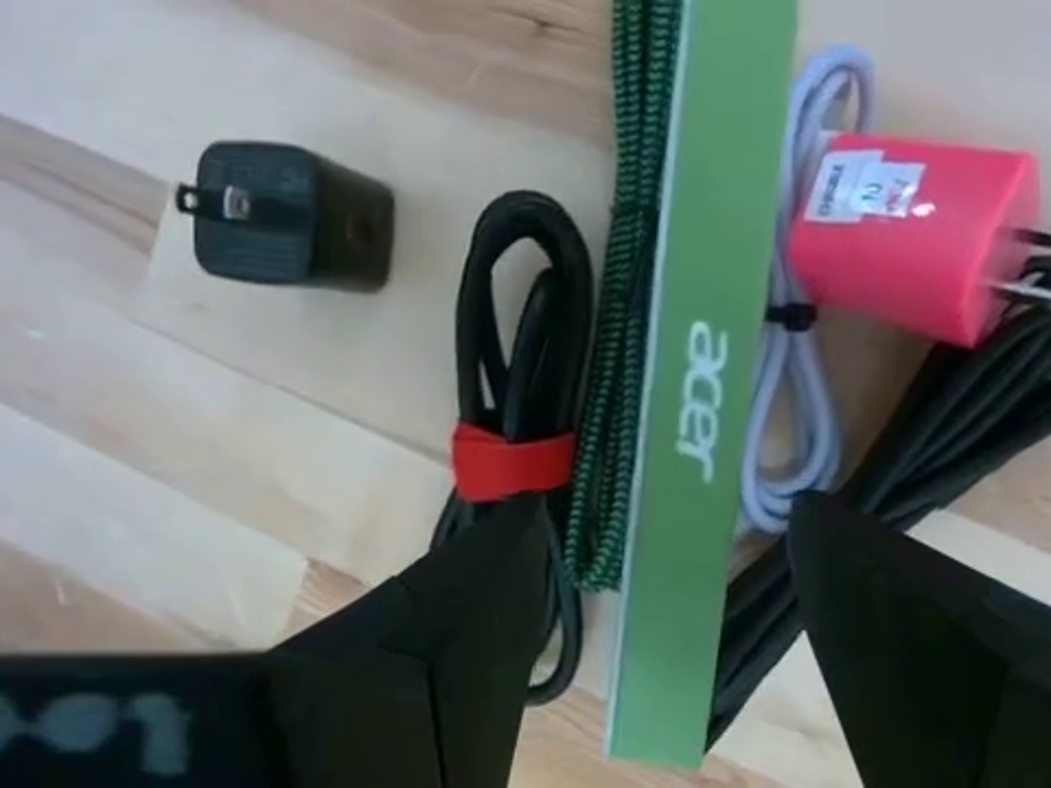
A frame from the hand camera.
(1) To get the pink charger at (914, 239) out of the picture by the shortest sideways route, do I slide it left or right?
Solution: right
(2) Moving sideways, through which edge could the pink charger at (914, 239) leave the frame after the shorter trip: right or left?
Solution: right
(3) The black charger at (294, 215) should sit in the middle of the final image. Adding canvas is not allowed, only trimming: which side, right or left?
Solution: right
